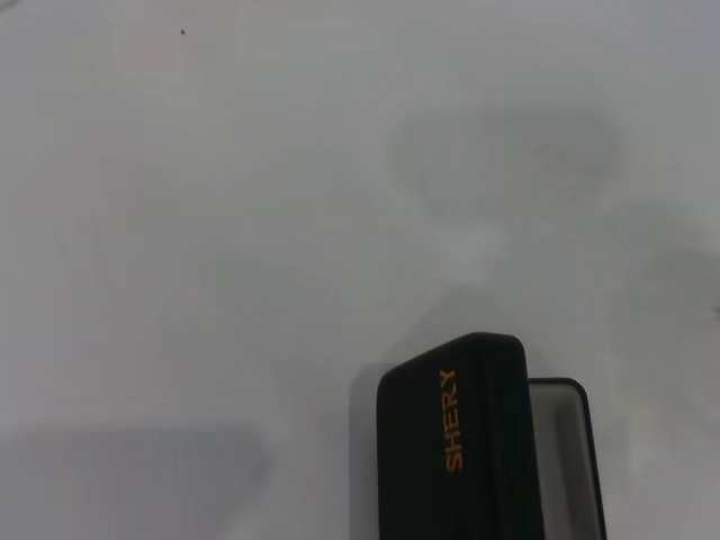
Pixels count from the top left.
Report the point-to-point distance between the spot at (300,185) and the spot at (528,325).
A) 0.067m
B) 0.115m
B)
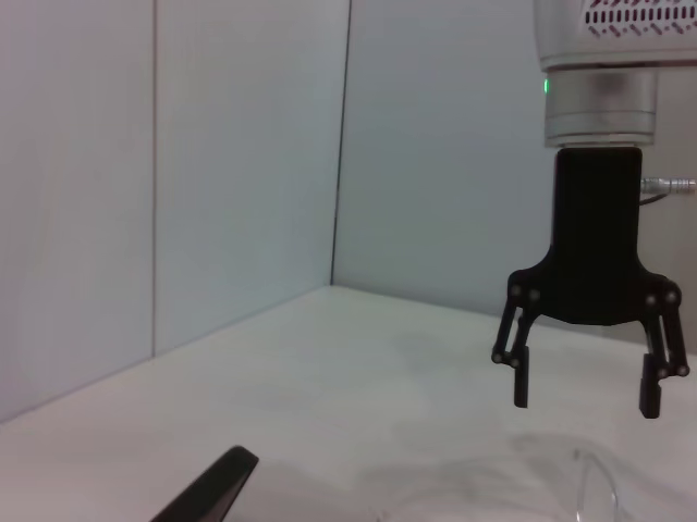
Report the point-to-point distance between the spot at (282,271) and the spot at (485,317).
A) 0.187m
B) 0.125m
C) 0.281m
C)
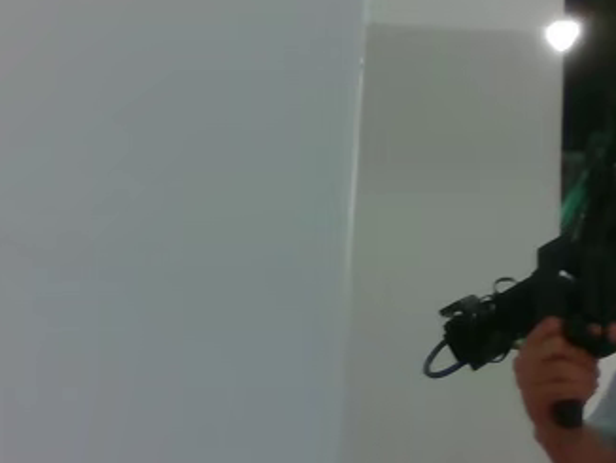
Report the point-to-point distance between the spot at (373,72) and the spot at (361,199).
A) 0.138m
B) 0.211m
B)
